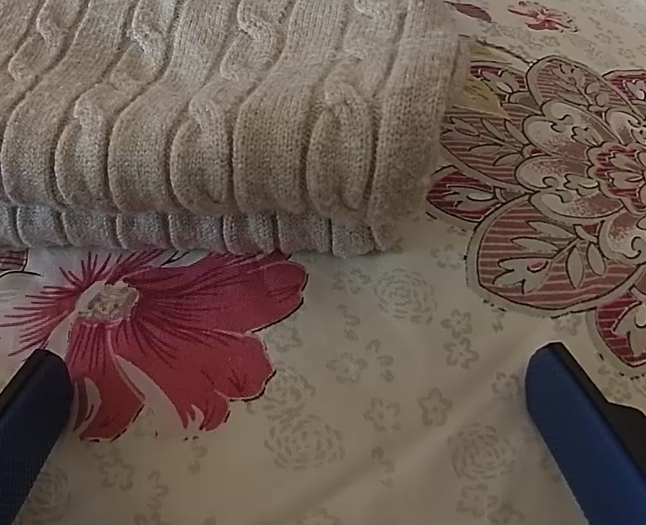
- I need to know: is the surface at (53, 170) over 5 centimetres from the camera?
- Yes.
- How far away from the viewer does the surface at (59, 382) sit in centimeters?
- 10 centimetres from the camera.
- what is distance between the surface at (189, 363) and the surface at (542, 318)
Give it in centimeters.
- Around 8 centimetres.
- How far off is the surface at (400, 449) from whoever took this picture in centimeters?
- The surface at (400, 449) sits about 10 centimetres away.
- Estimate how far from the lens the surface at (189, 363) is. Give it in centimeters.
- Looks like 11 centimetres.
